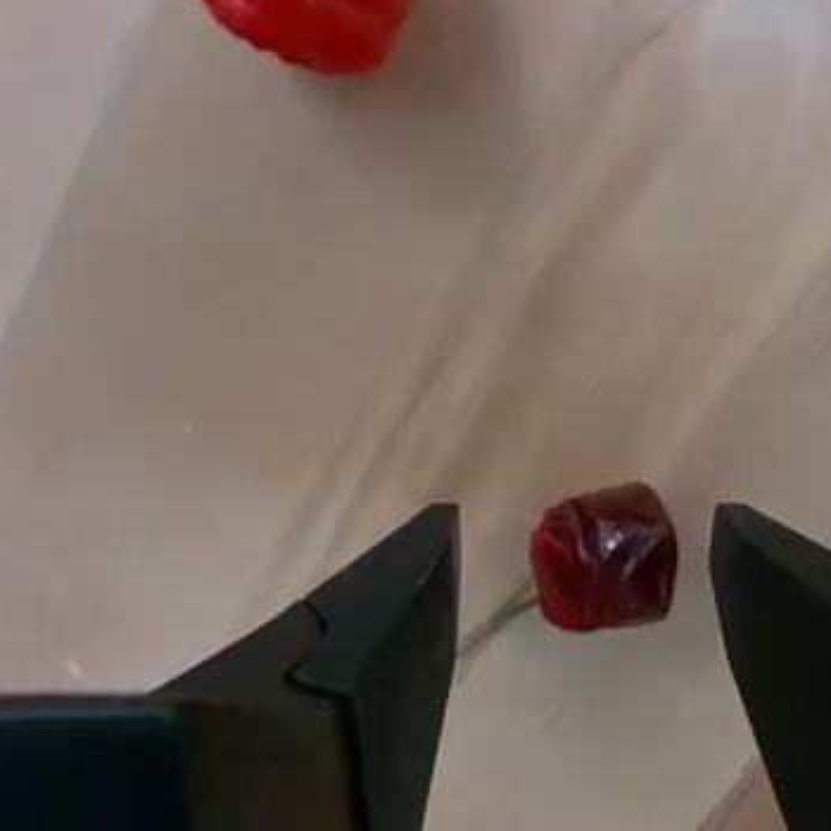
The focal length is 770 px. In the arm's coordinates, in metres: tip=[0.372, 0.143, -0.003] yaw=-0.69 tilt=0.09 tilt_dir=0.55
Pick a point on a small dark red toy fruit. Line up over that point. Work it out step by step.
Small dark red toy fruit: pixel (601, 542)
Going straight down, the gripper lands at: (600, 544)
Gap right in the image ≈ 0.000 m
Gap up in the image ≈ 0.001 m
Image right, in the arm's axes = (cos(yaw), sin(yaw)) = (cos(-0.69), sin(-0.69)) = (0.771, -0.637)
Image up, in the arm's axes = (-sin(yaw), cos(yaw)) = (0.637, 0.771)
Move = gap right * image right + gap up * image up = 0.000 * (0.771, -0.637) + 0.001 * (0.637, 0.771) = (0.001, 0.001) m
Goal = tip + move = (0.372, 0.143) + (0.001, 0.001) = (0.373, 0.144) m
Length of the move = sqrt(0.001^2 + 0.001^2) = 0.001 m
Lined up already (within 0.02 m)? 0.001 < 0.02, so yes
